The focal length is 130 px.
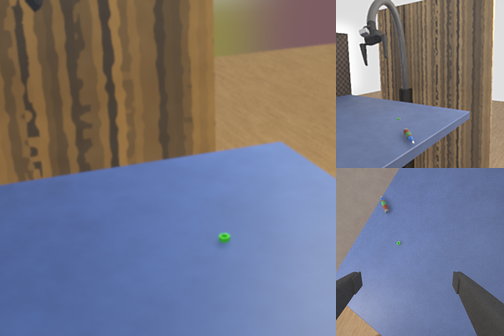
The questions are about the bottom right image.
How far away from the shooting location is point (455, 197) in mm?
388

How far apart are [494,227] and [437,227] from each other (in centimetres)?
14.4

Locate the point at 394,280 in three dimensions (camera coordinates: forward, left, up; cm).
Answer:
(35.9, 7.1, -7.8)

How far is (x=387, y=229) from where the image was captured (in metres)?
0.433

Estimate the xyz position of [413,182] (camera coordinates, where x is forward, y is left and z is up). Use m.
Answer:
(0.469, 0.022, 0.250)

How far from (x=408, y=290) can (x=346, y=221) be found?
2.095ft

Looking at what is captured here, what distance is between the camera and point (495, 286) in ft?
0.906

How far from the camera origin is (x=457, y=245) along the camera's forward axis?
33.4cm

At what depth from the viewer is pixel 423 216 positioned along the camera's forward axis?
402 mm

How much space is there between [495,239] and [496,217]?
6.1 cm

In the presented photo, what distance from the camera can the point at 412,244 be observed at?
380 mm

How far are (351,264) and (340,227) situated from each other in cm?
41.7

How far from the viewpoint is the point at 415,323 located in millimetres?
303

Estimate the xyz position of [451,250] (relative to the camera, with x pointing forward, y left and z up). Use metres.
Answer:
(0.336, -0.081, 0.005)

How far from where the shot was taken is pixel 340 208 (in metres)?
0.700

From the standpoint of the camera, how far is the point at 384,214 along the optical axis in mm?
464
